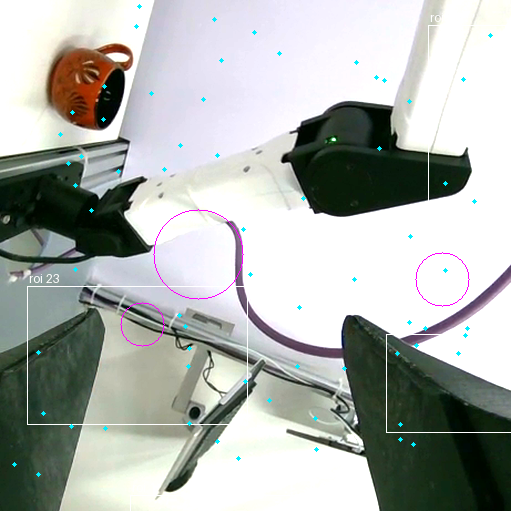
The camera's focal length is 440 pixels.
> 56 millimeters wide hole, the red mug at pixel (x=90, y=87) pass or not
no
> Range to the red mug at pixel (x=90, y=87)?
442 millimeters
